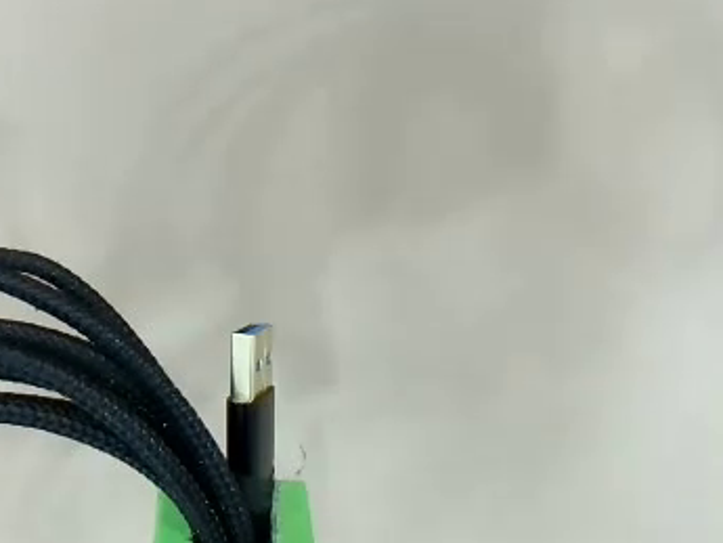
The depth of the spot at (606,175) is 23.2 centimetres.
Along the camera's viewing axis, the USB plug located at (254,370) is 12.8 centimetres out.
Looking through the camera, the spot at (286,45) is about 20.7 centimetres away.
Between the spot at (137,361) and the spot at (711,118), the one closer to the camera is the spot at (137,361).
